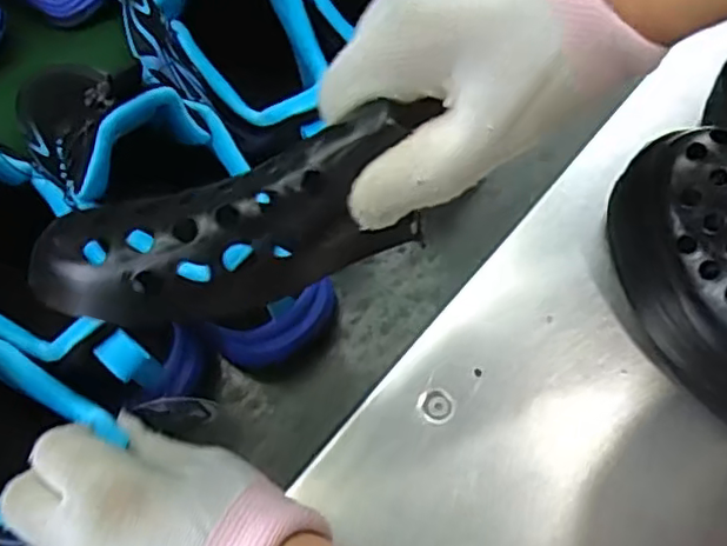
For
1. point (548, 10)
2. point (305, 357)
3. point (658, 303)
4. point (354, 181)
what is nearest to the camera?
point (548, 10)

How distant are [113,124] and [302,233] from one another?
0.491ft

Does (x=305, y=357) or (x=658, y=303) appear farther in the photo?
(x=305, y=357)

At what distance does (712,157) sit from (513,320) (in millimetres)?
133

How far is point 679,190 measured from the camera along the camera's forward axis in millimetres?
362

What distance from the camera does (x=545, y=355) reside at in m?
0.402

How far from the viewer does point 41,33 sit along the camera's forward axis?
1.885 ft

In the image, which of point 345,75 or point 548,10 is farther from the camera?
point 345,75

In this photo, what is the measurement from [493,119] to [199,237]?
4.04 inches

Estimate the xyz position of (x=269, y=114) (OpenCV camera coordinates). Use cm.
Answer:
(-5.0, -8.4, 38.5)

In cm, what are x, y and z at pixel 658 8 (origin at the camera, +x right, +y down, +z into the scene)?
(8.9, -8.0, 21.8)

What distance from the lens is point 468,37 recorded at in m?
0.217

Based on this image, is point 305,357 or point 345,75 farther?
point 305,357

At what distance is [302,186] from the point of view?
23.5 cm

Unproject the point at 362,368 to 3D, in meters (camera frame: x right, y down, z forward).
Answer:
(0.000, 0.057, 0.430)

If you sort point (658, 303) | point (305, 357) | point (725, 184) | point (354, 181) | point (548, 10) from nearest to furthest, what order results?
point (548, 10) < point (354, 181) < point (725, 184) < point (658, 303) < point (305, 357)

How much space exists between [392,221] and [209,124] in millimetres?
176

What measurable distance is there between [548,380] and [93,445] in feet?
0.778

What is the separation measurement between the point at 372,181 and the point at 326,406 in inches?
8.59

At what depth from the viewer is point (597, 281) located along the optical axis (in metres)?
0.415

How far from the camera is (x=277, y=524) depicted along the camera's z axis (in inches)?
10.46

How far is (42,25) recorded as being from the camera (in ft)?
1.888

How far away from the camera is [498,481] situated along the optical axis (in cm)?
37.9
